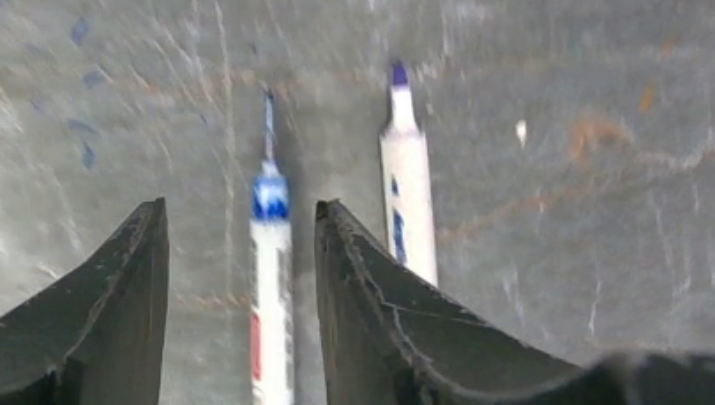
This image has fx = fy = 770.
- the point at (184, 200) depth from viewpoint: 212 mm
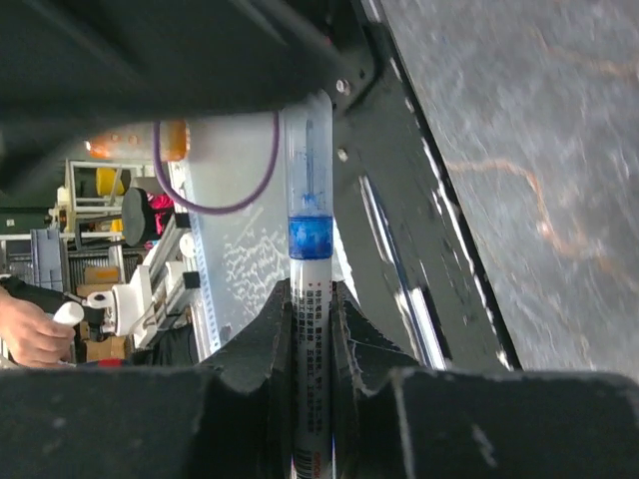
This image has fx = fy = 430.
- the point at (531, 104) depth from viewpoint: 229 mm
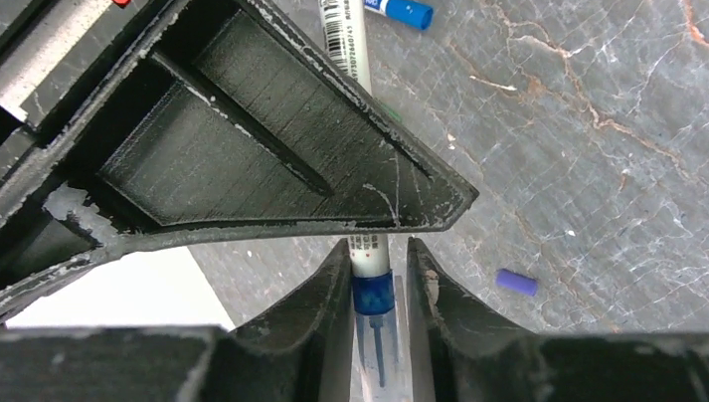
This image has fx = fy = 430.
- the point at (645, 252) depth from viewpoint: 268 mm
